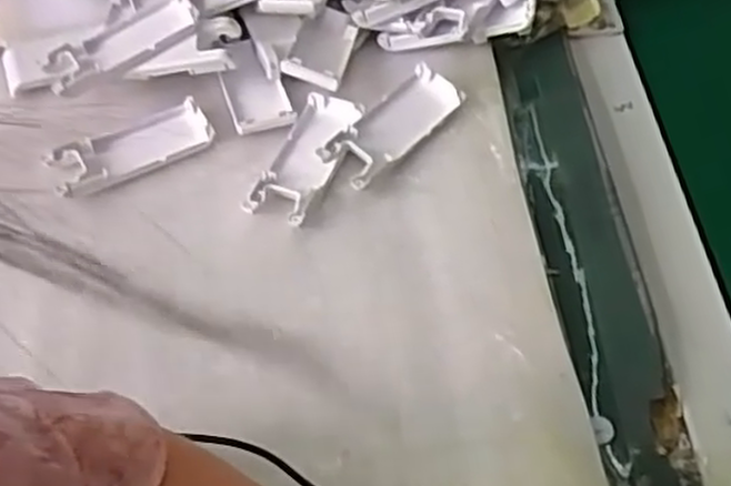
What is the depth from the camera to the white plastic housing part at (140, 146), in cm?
54.5
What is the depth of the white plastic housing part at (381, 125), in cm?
53.4
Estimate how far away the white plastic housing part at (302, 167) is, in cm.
53.0
